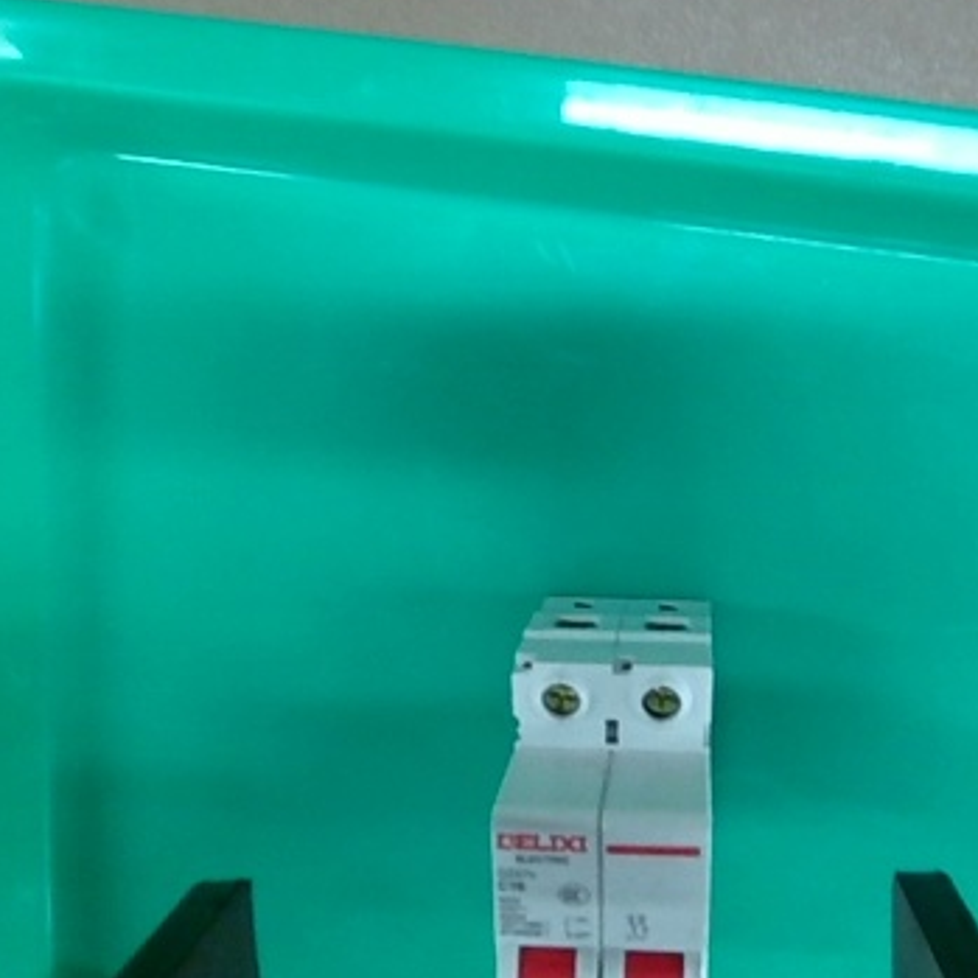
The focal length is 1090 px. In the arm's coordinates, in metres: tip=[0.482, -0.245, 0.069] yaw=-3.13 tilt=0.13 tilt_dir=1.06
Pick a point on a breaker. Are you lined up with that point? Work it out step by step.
Breaker: pixel (606, 833)
Spot straight below the gripper: (580, 863)
Offset right in the image ≈ 0.004 m
Offset up in the image ≈ 0.005 m
Image right, in the arm's axes = (cos(yaw), sin(yaw)) = (cos(-3.13), sin(-3.13)) = (-1.000, -0.012)
Image up, in the arm's axes = (-sin(yaw), cos(yaw)) = (0.012, -1.000)
Move = offset right × image right + offset up × image up = 0.004 × (-1.000, -0.012) + 0.005 × (0.012, -1.000) = (-0.004, -0.005) m
Goal = tip + move = (0.482, -0.245) + (-0.004, -0.005) = (0.478, -0.250) m
Length of the move = √((-0.004)² + (-0.005)²) = 0.006 m
Lined up (within 0.02 m)? 0.006 < 0.02, so yes
